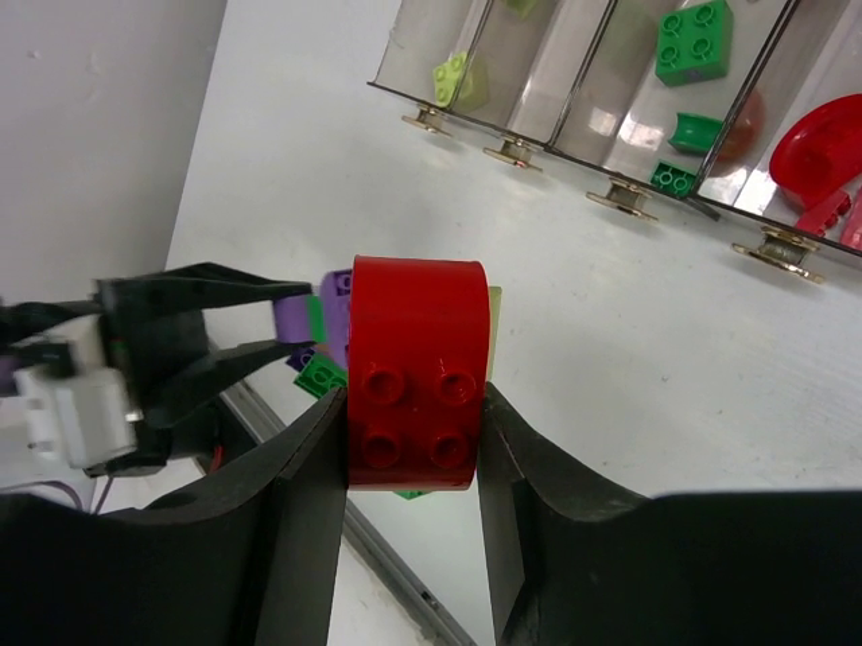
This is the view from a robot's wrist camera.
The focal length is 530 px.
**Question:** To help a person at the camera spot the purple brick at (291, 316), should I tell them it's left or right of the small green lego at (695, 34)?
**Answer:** Left

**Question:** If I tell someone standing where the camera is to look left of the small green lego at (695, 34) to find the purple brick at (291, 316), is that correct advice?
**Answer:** Yes

